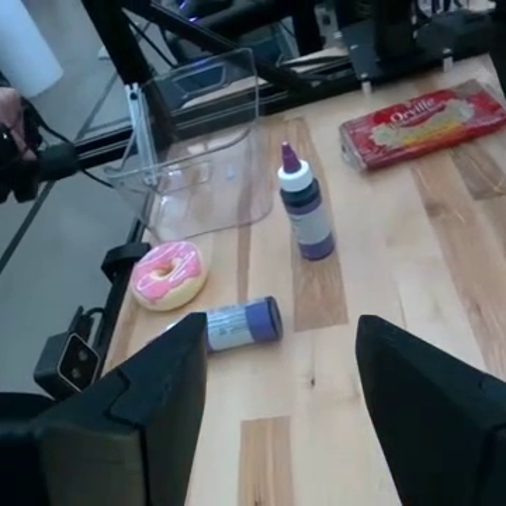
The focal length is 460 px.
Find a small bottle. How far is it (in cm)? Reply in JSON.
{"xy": [301, 194], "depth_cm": 39.0}
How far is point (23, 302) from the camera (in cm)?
216.1
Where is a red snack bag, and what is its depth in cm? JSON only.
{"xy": [454, 114], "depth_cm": 50.8}
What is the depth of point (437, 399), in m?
0.070
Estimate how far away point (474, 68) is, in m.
0.589
